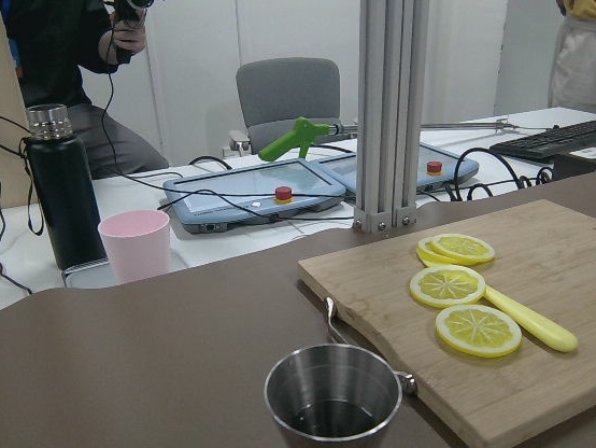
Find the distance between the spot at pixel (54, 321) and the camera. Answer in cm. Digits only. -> 41.7
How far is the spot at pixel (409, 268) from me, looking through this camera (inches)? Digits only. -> 17.6
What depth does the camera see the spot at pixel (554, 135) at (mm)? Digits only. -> 1222
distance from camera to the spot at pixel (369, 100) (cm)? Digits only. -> 49.6
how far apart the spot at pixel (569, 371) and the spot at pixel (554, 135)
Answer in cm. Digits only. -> 105.8
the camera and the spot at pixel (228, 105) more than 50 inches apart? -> yep
